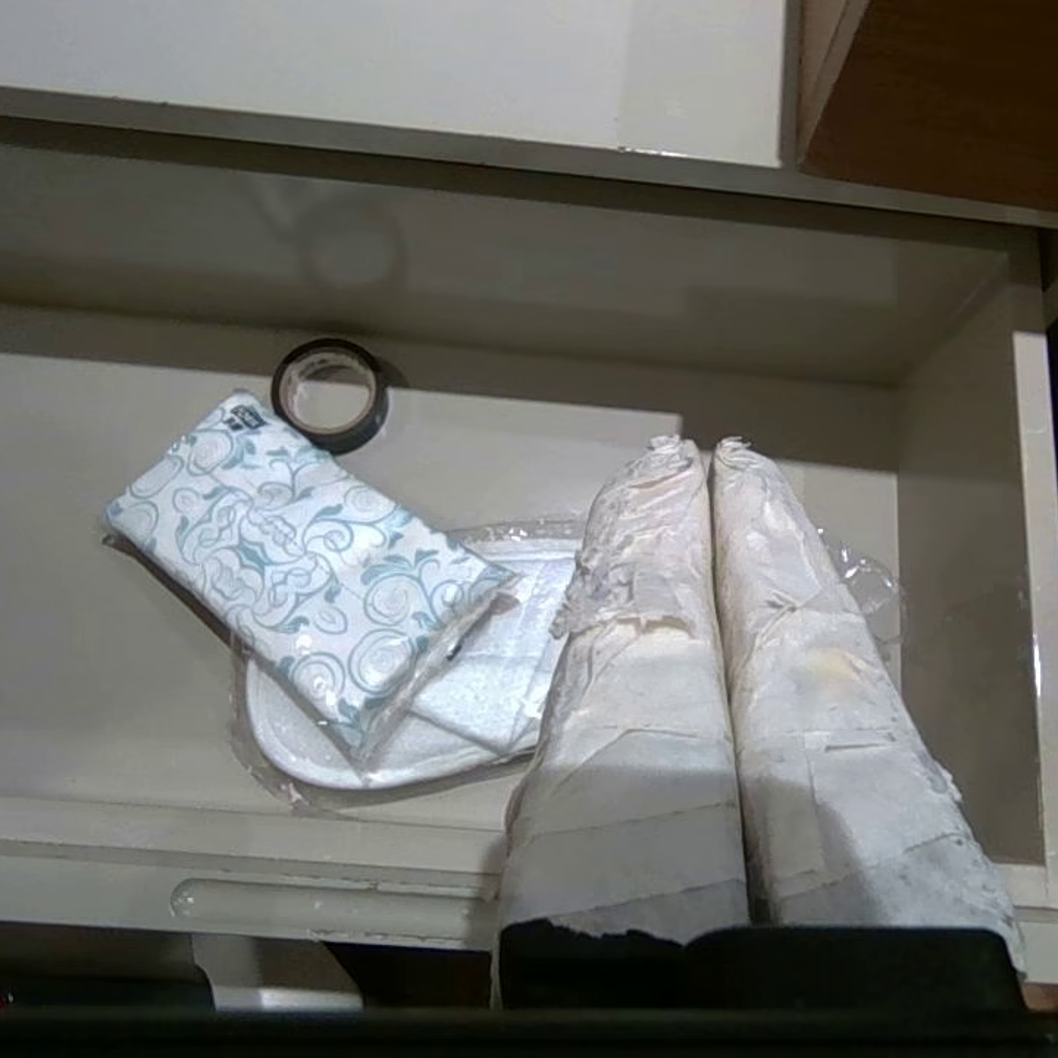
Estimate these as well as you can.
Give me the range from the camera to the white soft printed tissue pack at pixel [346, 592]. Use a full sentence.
The white soft printed tissue pack at pixel [346, 592] appears at a camera distance of 43.5 centimeters.

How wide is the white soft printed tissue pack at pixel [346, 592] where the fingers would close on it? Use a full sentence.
To fit around the white soft printed tissue pack at pixel [346, 592], the fingers should spread 9.3 centimeters.

